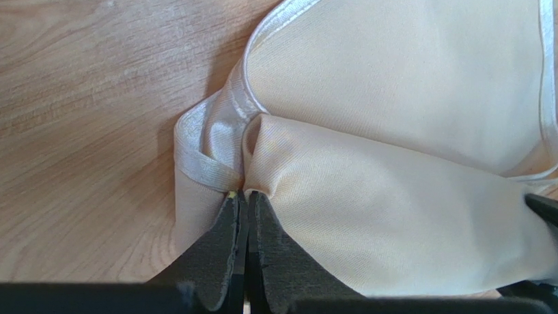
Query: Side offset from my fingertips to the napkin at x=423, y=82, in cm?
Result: 7.5cm to the right
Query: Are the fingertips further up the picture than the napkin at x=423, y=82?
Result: no
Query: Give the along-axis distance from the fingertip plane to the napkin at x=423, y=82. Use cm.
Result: 6.4cm
